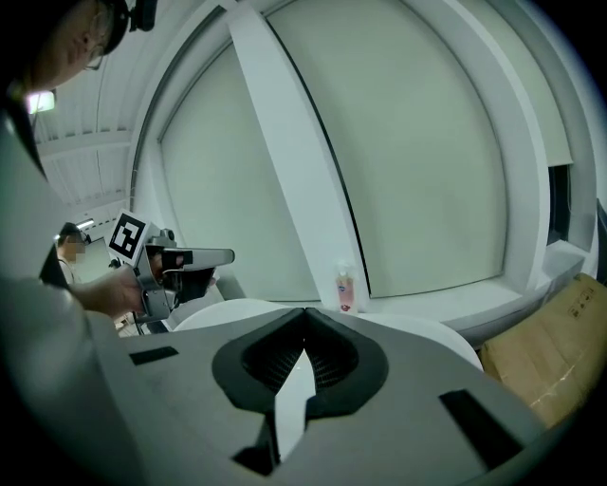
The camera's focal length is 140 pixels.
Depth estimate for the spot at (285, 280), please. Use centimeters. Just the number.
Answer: 92.6
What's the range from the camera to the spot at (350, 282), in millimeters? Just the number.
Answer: 544
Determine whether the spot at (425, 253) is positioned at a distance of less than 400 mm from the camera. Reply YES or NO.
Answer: NO
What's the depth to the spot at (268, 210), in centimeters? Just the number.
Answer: 80.3
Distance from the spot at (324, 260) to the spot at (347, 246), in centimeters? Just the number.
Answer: 11.6
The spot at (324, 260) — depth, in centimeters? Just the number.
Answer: 58.7
